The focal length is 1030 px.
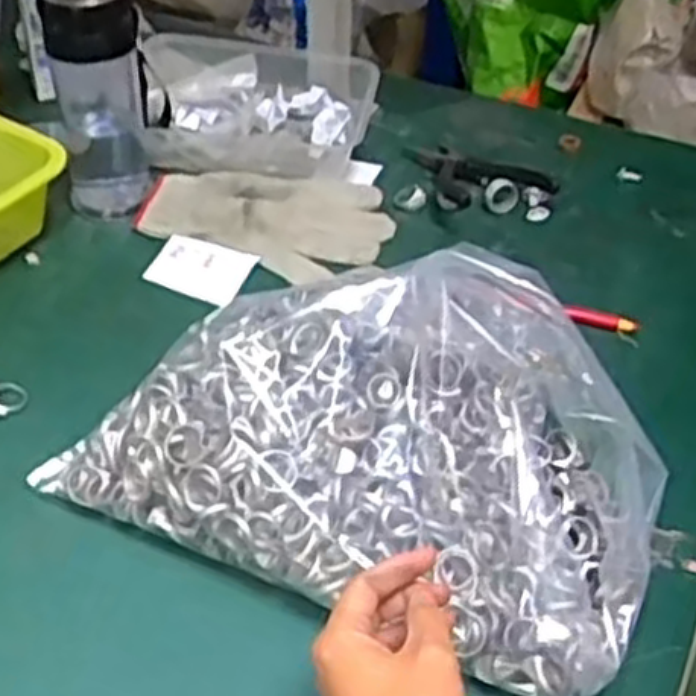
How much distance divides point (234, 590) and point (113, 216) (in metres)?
0.381

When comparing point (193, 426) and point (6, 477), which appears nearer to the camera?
point (193, 426)

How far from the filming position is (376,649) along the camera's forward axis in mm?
415

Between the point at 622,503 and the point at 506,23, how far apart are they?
141.1cm

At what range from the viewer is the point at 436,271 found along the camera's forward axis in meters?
0.584

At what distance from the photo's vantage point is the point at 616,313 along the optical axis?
74.4cm

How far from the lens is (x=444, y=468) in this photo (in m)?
0.590

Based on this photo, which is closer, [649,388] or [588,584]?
[588,584]

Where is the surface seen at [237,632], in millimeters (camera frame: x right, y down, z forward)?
(-59, 152, 549)

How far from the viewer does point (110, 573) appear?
57.6 centimetres

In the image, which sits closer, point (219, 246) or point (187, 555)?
point (187, 555)

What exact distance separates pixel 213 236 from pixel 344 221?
106mm

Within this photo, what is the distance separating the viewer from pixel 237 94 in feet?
3.018

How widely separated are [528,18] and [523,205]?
1071 mm

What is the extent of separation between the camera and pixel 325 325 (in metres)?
0.626

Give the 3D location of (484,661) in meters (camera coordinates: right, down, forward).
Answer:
(0.069, 0.159, 0.522)

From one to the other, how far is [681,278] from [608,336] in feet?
0.313

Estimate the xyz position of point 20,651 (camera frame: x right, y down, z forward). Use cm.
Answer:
(-17.3, 16.0, 54.2)

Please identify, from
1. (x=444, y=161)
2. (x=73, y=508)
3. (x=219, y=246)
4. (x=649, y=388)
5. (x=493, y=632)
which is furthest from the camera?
(x=444, y=161)

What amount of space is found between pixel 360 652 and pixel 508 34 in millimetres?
1597

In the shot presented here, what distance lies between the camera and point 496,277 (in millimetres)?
582

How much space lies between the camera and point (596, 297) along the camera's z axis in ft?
2.490

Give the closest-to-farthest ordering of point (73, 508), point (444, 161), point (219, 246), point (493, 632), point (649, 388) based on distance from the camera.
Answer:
1. point (493, 632)
2. point (73, 508)
3. point (649, 388)
4. point (219, 246)
5. point (444, 161)
